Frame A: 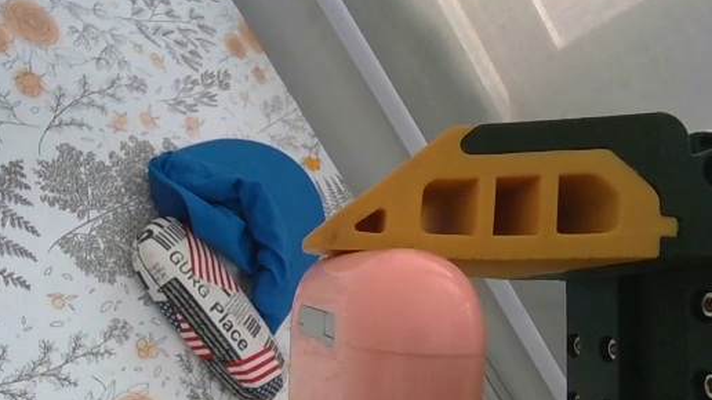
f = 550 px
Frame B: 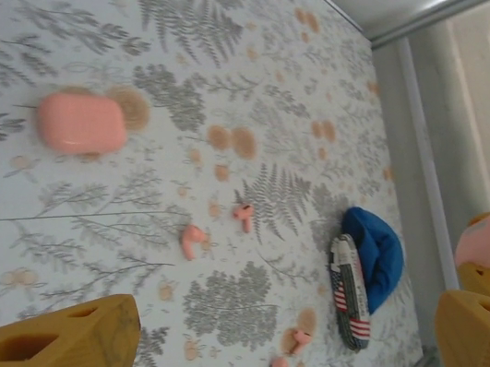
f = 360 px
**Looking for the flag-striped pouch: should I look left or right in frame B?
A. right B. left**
A.

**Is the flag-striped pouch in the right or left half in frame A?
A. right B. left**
B.

